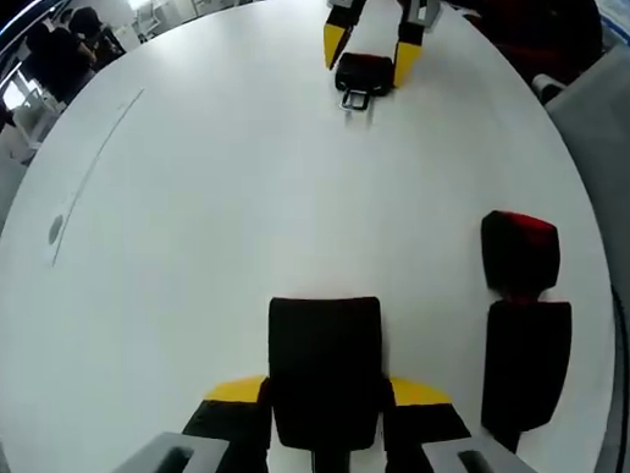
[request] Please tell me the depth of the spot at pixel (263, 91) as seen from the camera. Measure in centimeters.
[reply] 22 centimeters
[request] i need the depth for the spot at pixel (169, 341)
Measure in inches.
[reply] 6 inches
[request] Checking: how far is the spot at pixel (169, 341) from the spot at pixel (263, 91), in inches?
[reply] 9 inches
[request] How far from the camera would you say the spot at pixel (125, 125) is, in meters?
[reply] 0.25 meters
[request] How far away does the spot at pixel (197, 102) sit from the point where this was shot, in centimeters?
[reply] 23 centimeters
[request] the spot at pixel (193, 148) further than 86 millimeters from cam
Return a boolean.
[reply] True
